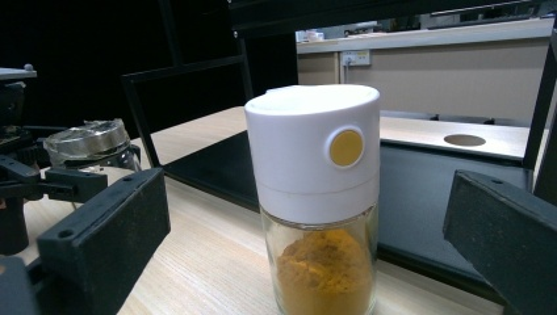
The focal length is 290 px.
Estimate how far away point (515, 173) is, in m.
0.30
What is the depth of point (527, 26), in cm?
119.2
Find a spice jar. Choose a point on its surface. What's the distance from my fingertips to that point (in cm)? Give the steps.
Where the fingertips would meet: at (300, 174), depth ~ 11.2 cm
Spice jar: at (311, 122), depth ~ 11.2 cm
Ahead = object depth - fingertip depth = 11.2 - 11.2 = 0.0 cm
Right of the fingertips ~ 0.5 cm
Down from the fingertips ~ -2.0 cm
Total distance = sqrt(ahead**2 + right**2 + down**2) = sqrt(0.0**2 + 0.5**2 + (-2.0)**2) = 2.1 cm
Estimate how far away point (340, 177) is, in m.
0.12
